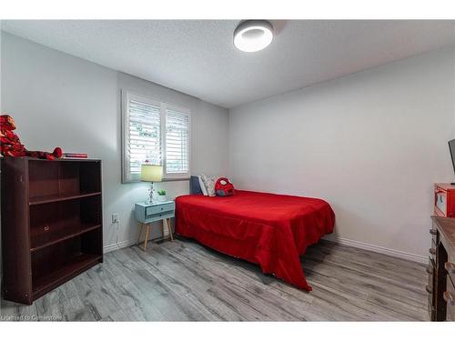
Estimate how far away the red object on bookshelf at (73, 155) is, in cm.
181.9
